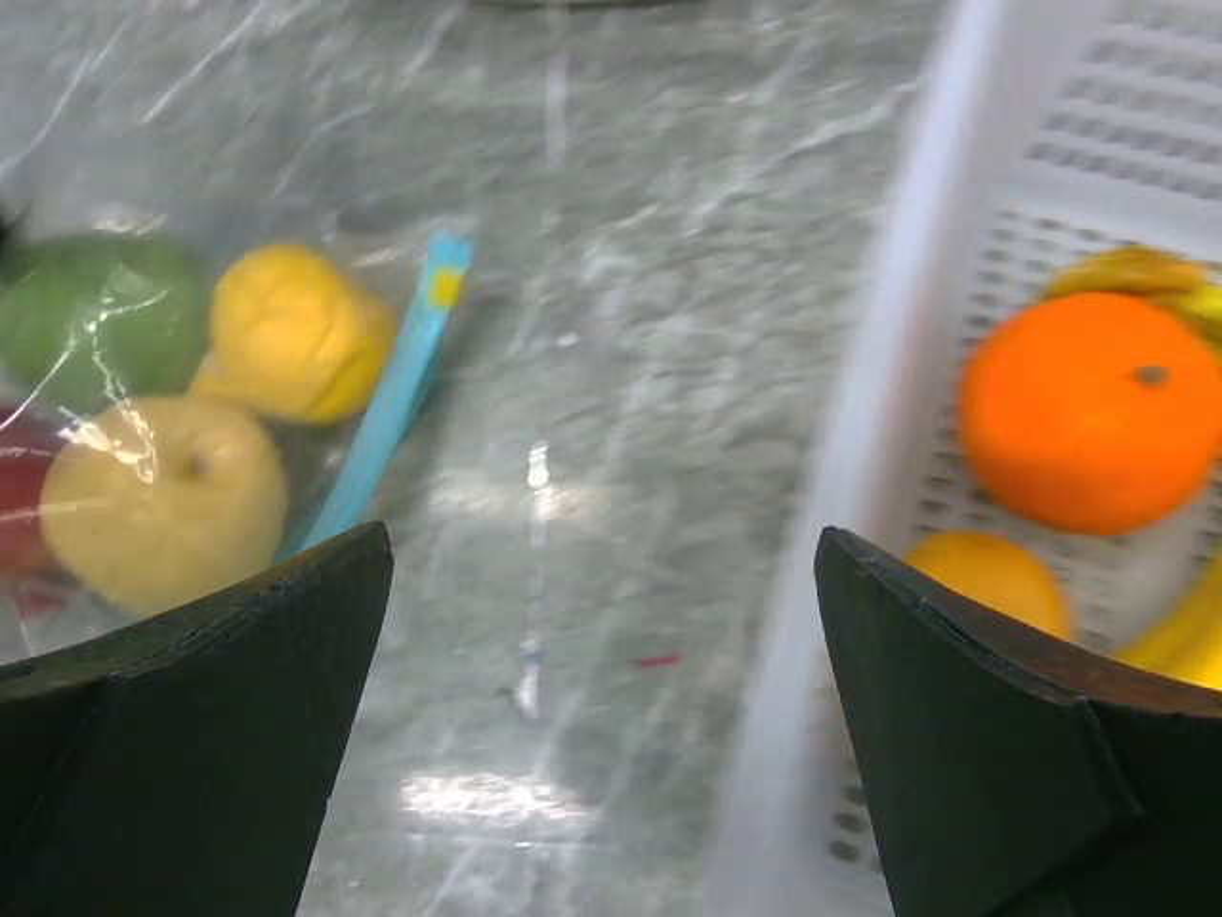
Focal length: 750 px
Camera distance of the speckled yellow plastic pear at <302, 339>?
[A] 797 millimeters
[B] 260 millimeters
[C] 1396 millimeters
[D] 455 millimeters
[B]
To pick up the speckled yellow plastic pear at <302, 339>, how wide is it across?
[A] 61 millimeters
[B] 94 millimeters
[A]
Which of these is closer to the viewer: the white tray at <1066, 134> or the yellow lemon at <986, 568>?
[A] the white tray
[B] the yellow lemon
[B]
